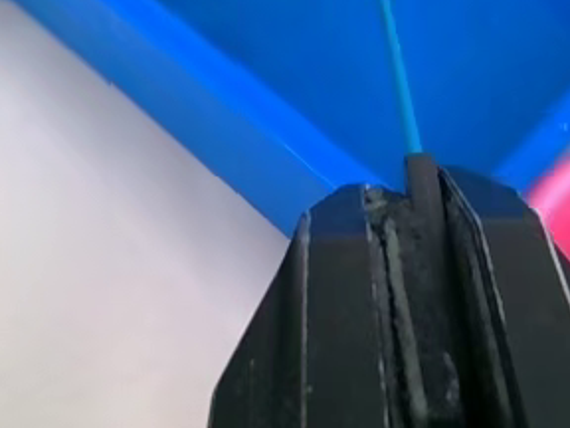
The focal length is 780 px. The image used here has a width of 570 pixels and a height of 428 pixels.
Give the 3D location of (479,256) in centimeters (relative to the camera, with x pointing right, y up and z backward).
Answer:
(1.8, -0.4, -6.9)

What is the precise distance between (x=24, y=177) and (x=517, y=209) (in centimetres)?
24.8

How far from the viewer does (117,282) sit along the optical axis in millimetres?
270

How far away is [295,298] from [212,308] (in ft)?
0.652

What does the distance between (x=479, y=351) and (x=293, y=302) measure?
1.6 cm

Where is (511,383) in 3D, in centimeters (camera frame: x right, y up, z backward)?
(1.7, -1.3, -5.8)

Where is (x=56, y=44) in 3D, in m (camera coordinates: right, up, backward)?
(-0.092, 0.069, -0.318)

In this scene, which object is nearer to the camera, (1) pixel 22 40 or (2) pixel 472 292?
(2) pixel 472 292

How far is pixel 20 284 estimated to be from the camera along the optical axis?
273 mm

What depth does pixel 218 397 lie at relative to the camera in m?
0.065

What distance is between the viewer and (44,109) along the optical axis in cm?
30.5

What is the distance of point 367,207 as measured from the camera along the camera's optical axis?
3.16 inches

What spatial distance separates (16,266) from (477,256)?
233mm

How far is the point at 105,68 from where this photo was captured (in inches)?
11.68

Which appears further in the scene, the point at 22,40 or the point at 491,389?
the point at 22,40

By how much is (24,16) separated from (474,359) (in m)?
0.304

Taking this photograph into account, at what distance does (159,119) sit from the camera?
29.1cm

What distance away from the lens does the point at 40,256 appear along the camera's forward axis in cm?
27.7

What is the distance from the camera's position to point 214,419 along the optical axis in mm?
64

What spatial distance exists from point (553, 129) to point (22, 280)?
0.182 m
